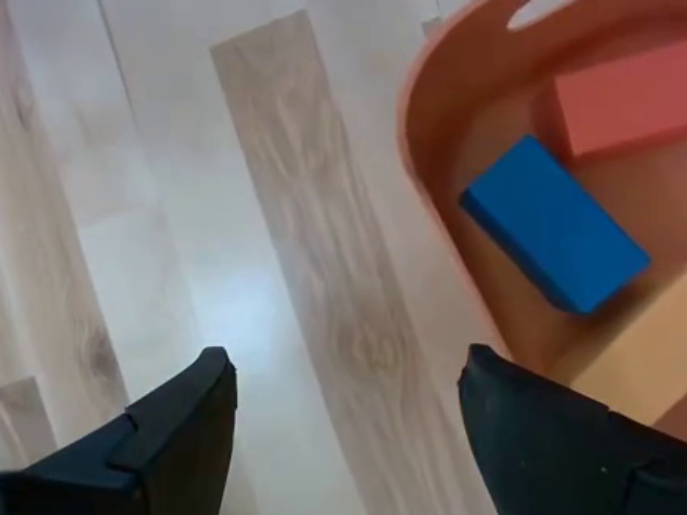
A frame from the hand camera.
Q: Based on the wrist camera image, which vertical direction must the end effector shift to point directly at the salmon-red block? Up.
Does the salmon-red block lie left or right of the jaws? Right.
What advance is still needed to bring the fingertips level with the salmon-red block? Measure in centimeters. 8.6 cm.
